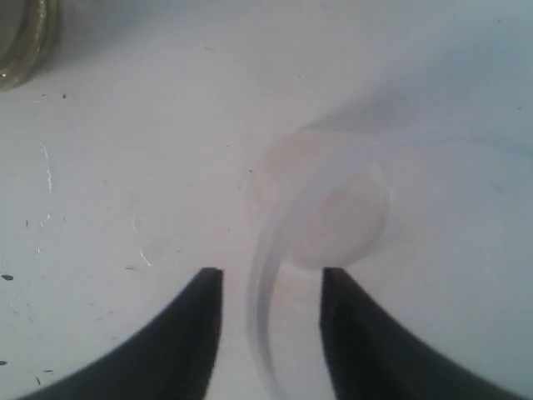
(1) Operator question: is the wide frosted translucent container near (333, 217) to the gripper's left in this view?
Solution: No.
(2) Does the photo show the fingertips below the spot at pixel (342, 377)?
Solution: No.
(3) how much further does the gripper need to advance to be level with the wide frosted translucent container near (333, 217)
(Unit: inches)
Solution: 4.8 in.
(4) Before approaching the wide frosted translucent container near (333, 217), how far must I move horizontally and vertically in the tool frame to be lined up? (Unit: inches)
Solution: 1.5 in right / 1.3 in down.
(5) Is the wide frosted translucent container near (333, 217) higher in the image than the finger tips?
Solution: Yes.
